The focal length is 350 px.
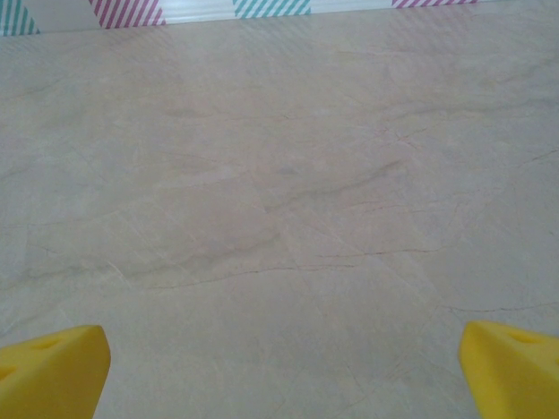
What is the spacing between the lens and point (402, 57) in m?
0.316

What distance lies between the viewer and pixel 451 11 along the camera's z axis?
36.3cm

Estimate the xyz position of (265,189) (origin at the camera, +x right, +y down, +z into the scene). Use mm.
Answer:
(-9, -13, 230)

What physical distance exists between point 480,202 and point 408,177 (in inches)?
1.69

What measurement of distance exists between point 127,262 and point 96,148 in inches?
4.89

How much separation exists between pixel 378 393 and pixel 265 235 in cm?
9.9

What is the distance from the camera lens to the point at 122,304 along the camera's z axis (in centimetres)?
18.7

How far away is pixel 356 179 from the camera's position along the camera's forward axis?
22.6 cm

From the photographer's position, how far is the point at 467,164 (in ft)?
0.737

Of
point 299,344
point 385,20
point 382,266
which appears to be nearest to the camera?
point 299,344

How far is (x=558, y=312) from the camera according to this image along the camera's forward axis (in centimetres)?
16.1

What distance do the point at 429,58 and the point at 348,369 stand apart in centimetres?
27.6

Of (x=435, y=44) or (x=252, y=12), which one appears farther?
(x=252, y=12)

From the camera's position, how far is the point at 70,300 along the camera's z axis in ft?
0.630

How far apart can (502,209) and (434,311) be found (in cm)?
7.9

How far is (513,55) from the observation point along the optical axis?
0.299 metres

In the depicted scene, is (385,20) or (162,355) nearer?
(162,355)

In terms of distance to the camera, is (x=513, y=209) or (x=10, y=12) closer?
(x=513, y=209)

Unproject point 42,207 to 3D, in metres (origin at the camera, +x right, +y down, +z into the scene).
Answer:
(-0.165, -0.002, 0.242)

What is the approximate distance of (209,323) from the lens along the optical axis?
17.5cm

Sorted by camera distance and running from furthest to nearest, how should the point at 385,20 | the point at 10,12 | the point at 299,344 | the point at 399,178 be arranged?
the point at 10,12 > the point at 385,20 > the point at 399,178 > the point at 299,344

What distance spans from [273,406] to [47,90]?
36.7cm

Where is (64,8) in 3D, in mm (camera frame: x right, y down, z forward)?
(-261, -245, 423)
